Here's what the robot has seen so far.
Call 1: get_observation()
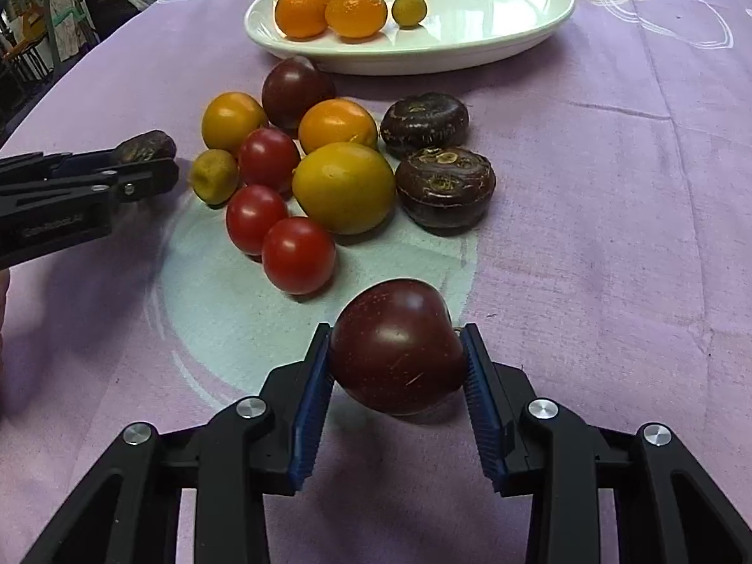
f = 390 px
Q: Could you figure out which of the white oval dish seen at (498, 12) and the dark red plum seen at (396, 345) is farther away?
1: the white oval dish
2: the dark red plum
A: 1
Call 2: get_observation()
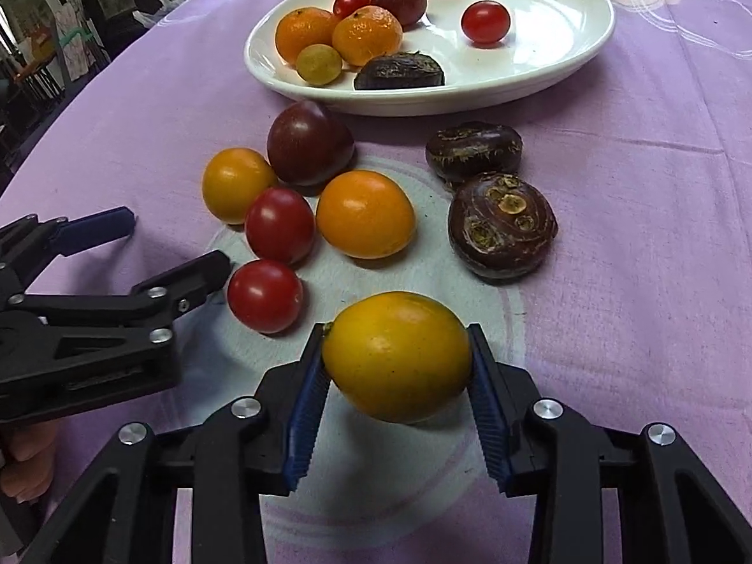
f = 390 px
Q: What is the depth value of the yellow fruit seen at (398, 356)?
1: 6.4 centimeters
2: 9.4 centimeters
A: 2
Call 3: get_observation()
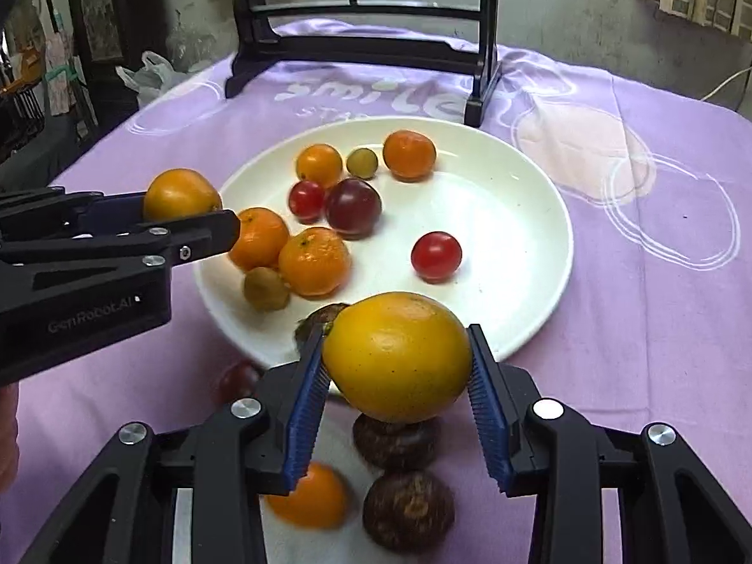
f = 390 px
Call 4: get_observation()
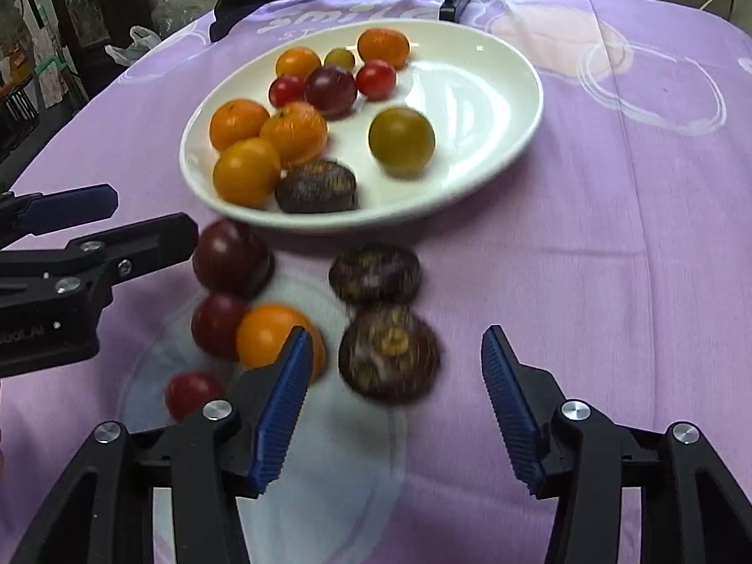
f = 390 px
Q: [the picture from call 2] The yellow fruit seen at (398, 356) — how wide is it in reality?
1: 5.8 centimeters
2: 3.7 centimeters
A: 2
